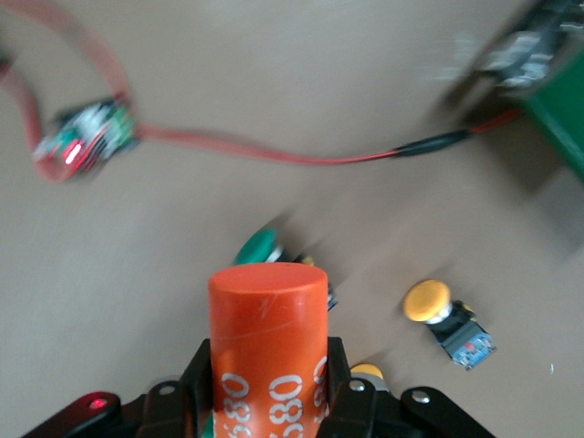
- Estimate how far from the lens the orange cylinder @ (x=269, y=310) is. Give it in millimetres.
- Approximately 117 mm
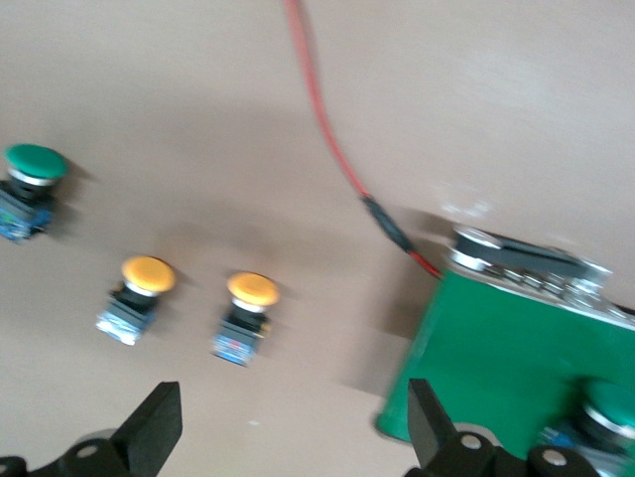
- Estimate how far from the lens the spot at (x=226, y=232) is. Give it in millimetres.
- Approximately 332 mm
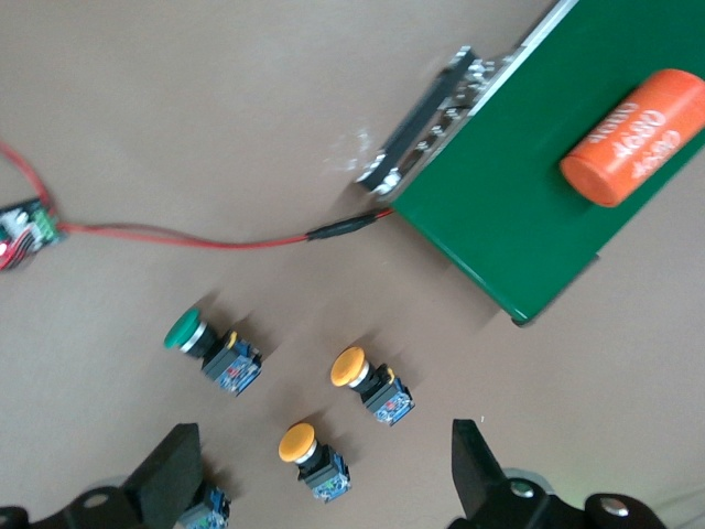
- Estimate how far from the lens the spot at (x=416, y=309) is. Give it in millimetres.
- Approximately 397 mm
